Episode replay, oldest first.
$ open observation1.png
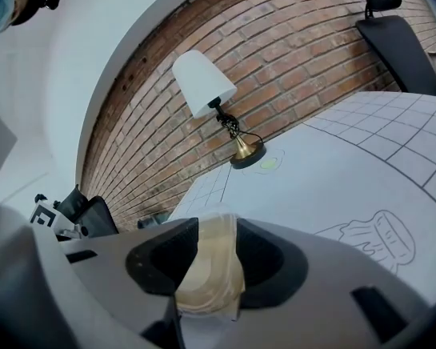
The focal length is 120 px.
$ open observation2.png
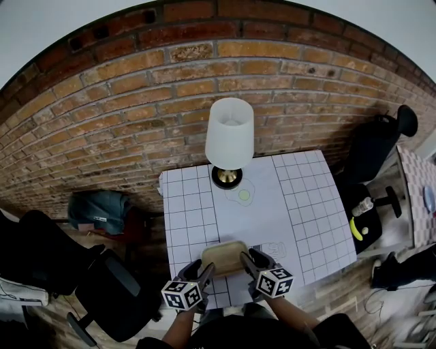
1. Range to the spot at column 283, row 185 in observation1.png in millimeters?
213
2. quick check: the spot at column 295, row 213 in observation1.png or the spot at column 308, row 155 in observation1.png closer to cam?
spot at column 295, row 213 in observation1.png
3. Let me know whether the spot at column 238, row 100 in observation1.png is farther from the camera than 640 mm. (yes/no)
No.
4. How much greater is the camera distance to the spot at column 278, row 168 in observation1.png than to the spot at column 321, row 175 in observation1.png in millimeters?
92
